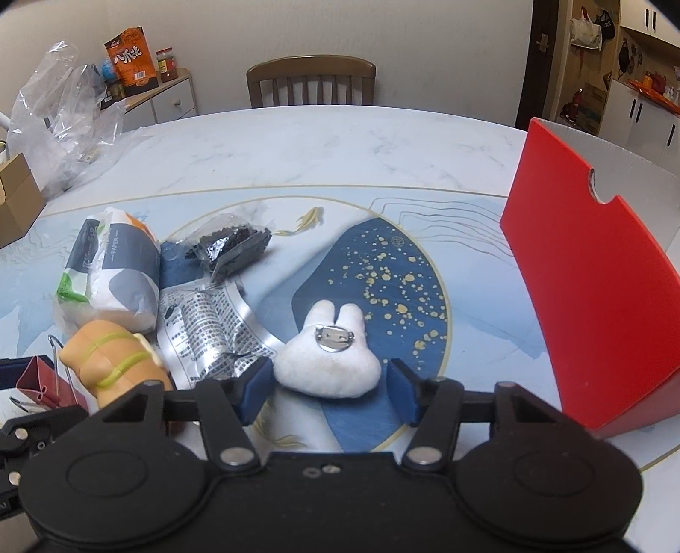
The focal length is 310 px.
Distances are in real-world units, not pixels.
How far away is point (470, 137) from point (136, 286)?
18.55 inches

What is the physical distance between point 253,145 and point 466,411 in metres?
0.410

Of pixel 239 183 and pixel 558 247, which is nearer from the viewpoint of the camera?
pixel 558 247

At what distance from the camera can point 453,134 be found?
0.429 m

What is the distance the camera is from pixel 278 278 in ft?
0.728

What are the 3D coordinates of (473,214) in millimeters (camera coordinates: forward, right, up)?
(280, 127, 60)

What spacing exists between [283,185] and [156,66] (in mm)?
1087

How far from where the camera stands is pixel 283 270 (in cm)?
22.7

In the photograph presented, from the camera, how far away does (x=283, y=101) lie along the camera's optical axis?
41.36 inches

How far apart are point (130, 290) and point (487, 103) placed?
1.301 m

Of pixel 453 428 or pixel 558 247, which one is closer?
pixel 453 428

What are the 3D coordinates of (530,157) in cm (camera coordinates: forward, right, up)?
(20.3, 14.8, 9.4)

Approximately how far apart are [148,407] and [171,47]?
1351 millimetres

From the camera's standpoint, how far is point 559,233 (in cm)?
17.1

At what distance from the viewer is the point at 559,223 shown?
17.1cm

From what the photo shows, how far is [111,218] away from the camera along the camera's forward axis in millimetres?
190

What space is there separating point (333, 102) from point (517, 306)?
1085 mm

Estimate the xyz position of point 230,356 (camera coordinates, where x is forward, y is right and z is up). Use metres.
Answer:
(0.164, -0.060, -0.043)

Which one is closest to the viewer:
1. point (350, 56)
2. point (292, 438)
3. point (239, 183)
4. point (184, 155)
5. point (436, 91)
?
point (292, 438)

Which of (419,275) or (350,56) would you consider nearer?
(419,275)

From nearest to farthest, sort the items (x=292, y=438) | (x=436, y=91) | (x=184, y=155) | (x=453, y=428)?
1. (x=453, y=428)
2. (x=292, y=438)
3. (x=184, y=155)
4. (x=436, y=91)

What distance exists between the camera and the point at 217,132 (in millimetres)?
447

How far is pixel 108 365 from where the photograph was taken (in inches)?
4.71
